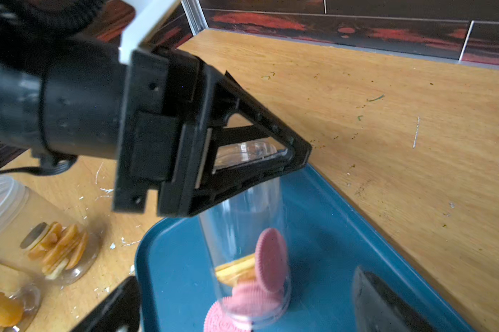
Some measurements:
| jaw tips to the blue tray at <323, 235> forward along the gripper's pointing direction | 11.4 centimeters |
| side offset from the gripper to the blue tray at <323, 235> | right: 7.6 centimeters |
